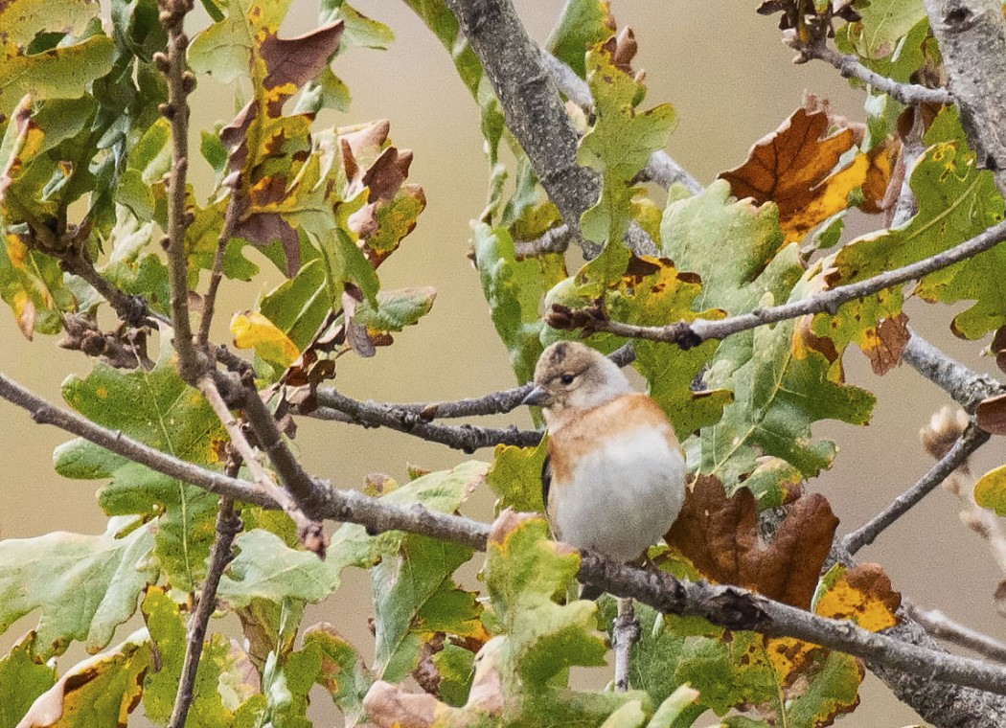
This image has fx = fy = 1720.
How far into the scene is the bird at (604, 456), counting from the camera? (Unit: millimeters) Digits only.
841
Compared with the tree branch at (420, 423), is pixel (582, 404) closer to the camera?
nope
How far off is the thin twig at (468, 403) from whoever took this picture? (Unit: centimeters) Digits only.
78.9
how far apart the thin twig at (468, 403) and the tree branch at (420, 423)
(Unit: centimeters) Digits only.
4.5
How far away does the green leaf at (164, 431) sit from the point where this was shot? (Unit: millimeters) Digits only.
676
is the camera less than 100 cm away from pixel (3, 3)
yep
